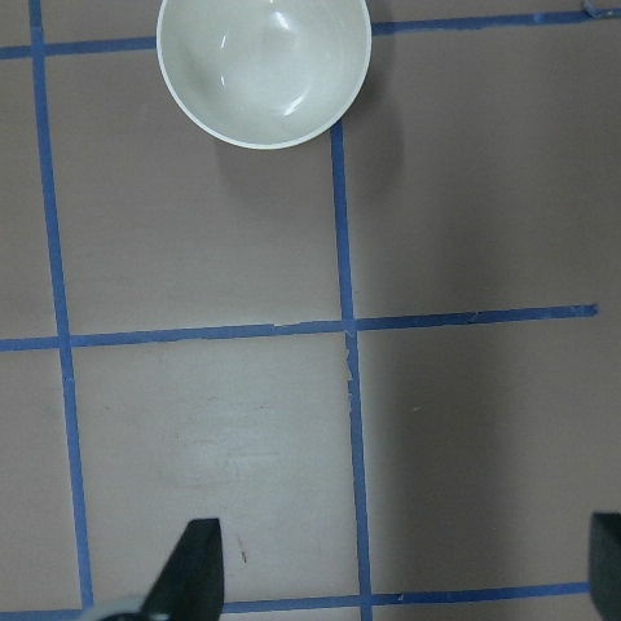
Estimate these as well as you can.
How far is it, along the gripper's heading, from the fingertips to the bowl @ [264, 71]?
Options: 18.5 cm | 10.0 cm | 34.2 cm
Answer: 34.2 cm
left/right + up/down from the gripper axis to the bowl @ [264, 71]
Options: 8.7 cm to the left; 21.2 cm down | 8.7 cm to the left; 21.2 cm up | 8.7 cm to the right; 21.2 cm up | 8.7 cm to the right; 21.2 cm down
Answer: 8.7 cm to the left; 21.2 cm up
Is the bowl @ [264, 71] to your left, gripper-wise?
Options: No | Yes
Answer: Yes
